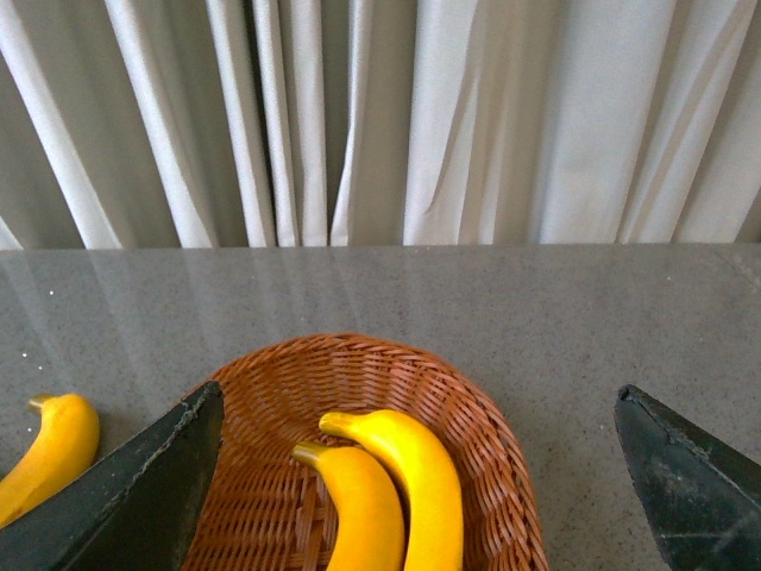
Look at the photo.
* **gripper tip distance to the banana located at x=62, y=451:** 13.5 inches
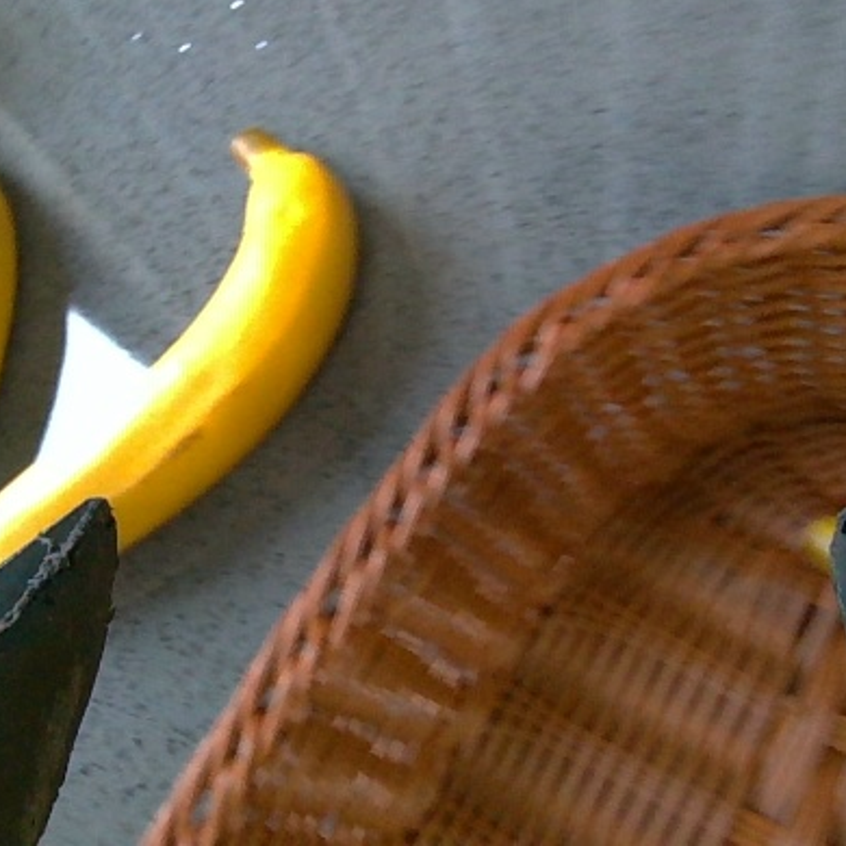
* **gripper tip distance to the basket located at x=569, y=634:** 5.5 inches
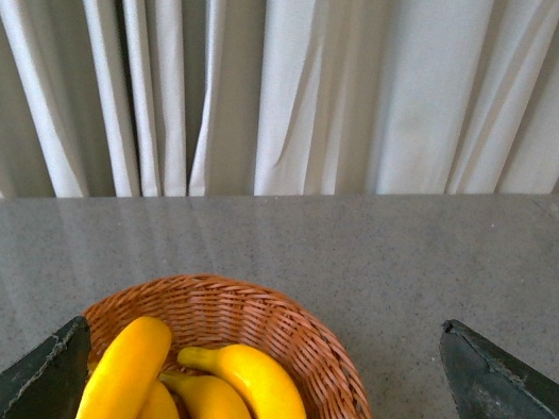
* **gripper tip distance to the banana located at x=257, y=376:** 8.6 inches
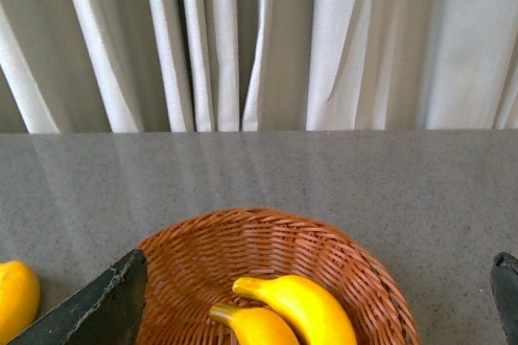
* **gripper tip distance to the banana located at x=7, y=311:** 13.5 inches
